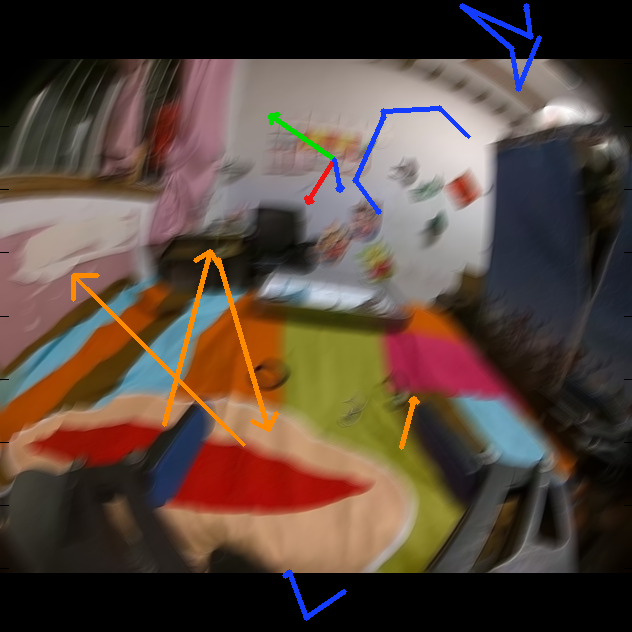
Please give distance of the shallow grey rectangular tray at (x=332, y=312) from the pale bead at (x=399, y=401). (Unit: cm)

approx. 22.6 centimeters

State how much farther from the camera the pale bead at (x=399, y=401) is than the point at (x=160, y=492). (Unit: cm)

approx. 35.0 centimeters

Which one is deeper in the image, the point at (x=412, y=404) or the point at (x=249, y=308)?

the point at (x=249, y=308)

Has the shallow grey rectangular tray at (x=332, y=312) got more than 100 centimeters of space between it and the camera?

nope

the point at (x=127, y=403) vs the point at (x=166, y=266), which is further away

the point at (x=166, y=266)

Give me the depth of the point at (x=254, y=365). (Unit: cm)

approx. 41.6 centimeters

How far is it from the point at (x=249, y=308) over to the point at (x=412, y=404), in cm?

approx. 40.9 centimeters

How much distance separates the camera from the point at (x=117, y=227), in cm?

approx. 76.4 centimeters

